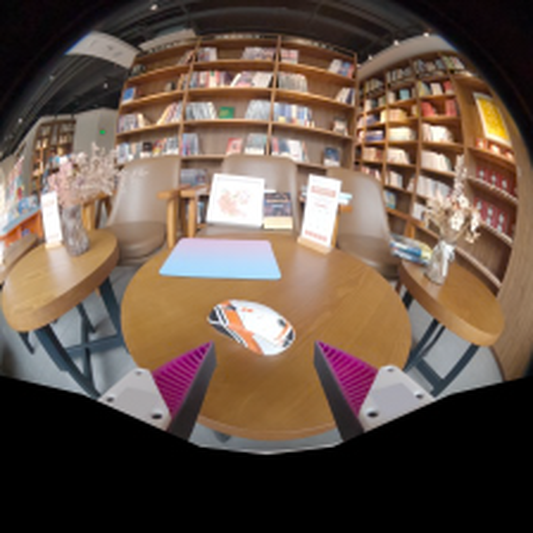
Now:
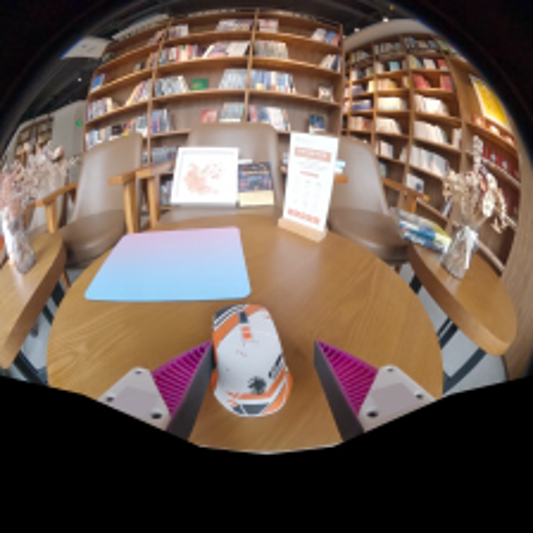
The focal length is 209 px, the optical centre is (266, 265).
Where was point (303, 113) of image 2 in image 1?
[320, 145]
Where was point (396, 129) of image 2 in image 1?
[405, 160]
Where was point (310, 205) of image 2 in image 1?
[321, 228]
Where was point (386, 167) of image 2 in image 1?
[396, 197]
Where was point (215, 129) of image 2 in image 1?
[244, 160]
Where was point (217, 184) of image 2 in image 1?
[246, 208]
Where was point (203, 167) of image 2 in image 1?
[234, 193]
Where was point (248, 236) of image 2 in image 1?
[276, 247]
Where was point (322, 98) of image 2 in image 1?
[336, 132]
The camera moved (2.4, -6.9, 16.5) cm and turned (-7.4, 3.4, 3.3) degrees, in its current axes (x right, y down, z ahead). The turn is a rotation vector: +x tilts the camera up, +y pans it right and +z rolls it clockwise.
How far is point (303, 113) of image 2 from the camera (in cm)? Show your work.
Match in image 1: (320, 145)
Lens distortion: too large to triangulate
Estimated depth ≈ 165.4 cm
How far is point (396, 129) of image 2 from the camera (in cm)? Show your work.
Match in image 1: (405, 160)
Lens distortion: too large to triangulate
Estimated depth ≈ 178.3 cm
